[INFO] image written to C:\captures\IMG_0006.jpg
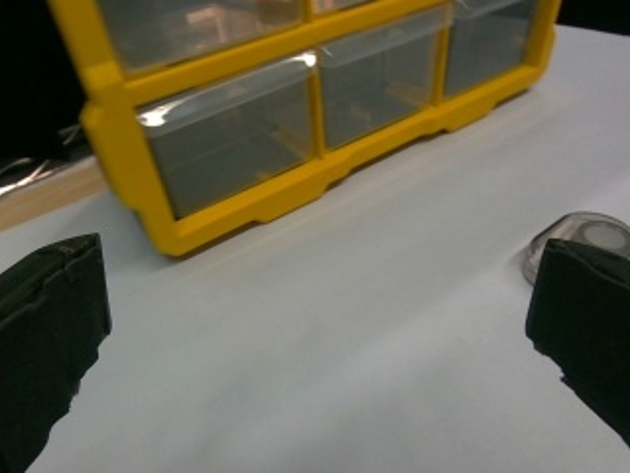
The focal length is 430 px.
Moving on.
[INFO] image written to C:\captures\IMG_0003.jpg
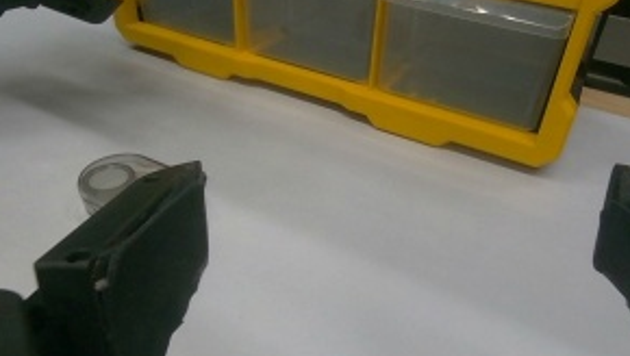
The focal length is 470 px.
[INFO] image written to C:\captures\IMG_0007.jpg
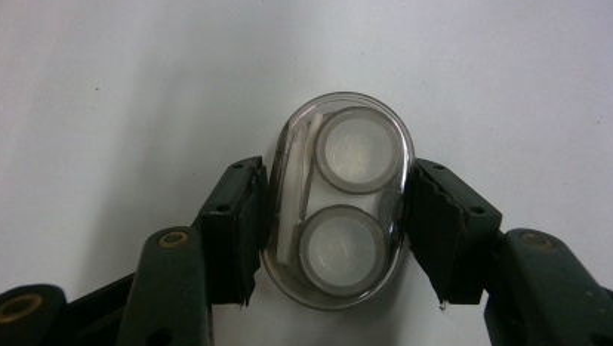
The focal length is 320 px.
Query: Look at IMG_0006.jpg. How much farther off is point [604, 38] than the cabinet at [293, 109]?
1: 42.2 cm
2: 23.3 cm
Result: 2
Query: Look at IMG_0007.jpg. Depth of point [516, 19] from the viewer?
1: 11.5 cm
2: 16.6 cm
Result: 1
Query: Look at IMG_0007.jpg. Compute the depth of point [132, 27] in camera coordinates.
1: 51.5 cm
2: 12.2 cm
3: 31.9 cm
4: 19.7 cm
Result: 2
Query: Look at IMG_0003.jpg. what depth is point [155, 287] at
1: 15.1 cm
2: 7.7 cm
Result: 2
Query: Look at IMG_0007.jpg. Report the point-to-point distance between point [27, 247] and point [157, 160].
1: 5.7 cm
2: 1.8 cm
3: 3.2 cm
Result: 1
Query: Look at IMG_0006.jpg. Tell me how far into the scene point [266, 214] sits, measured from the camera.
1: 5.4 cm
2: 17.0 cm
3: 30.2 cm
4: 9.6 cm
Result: 3
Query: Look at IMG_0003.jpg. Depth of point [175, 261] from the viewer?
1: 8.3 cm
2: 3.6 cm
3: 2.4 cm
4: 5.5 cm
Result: 1
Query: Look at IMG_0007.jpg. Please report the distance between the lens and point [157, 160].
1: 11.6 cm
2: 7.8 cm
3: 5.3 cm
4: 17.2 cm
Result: 1
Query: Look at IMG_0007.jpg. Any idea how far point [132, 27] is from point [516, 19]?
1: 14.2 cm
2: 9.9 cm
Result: 1
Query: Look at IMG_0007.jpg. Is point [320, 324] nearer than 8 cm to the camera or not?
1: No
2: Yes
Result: 1
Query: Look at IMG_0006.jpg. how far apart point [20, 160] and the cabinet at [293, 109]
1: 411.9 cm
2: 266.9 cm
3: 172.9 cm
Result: 3
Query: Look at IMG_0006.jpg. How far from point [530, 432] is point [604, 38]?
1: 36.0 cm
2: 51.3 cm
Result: 2
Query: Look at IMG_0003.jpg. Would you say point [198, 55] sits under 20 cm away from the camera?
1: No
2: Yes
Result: 1
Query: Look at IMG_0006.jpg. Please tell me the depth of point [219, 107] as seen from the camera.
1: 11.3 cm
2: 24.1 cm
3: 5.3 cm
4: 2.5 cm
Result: 2
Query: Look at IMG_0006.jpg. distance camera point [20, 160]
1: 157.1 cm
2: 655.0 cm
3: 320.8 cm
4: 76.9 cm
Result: 1
